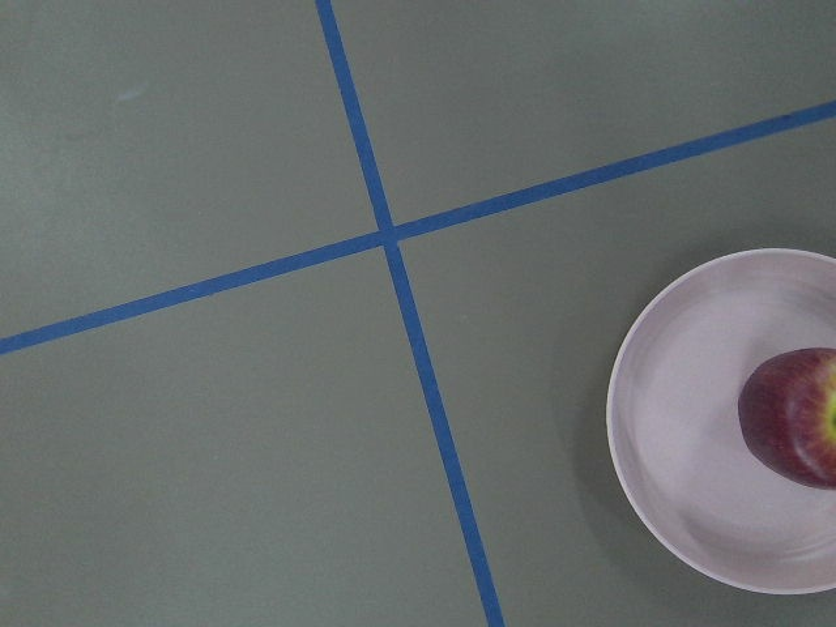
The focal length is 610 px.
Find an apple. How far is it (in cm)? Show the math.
Pixel: (788, 397)
Edge pixels: (787, 353), (787, 477)
Span in the image = 477 - 353 = 124 px
True span ≈ 6.7 cm
Depth = focal length × true span / span in the image = 610 × 6.7 / 124 = 33.0 cm
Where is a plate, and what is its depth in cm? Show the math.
Pixel: (755, 529)
Edge pixels: (721, 257), (721, 580)
Span in the image = 580 - 257 = 323 px
True span ≈ 18.8 cm
Depth = focal length × true span / span in the image = 610 × 18.8 / 323 = 35.5 cm
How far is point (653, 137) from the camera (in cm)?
39.3
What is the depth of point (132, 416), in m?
0.398
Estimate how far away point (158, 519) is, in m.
0.393
